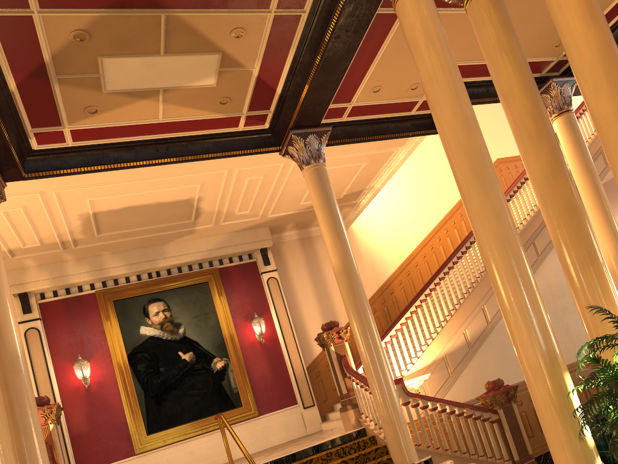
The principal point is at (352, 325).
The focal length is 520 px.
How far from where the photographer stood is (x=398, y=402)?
23.6 feet

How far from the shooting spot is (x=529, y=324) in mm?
4291

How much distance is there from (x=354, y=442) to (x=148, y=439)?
4974 millimetres

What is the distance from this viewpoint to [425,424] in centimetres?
878

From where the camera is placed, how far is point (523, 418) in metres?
9.47

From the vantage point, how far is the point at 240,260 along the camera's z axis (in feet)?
39.6

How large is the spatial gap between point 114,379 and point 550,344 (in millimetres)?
8992

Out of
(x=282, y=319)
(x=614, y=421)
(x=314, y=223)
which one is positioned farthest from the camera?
(x=314, y=223)

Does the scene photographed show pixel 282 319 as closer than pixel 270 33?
No

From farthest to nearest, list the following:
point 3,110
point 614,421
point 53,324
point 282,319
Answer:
point 282,319, point 53,324, point 3,110, point 614,421

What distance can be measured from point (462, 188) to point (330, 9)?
2.74 metres

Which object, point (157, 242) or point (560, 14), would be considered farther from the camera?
point (157, 242)

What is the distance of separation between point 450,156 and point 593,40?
136 centimetres

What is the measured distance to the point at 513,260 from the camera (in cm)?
436

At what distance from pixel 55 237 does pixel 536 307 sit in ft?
27.9

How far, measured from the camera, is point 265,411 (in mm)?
11448

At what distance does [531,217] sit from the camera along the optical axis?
10529 mm

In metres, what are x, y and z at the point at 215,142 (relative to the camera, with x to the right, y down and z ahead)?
(-1.99, -2.64, 7.57)

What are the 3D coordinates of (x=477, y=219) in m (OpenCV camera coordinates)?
(1.07, -0.90, 4.48)

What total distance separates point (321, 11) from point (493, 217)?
3.25 m

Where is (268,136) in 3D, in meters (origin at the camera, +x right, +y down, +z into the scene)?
(-1.27, -2.83, 7.89)

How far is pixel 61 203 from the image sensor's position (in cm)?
826

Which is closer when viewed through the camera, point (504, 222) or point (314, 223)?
point (504, 222)
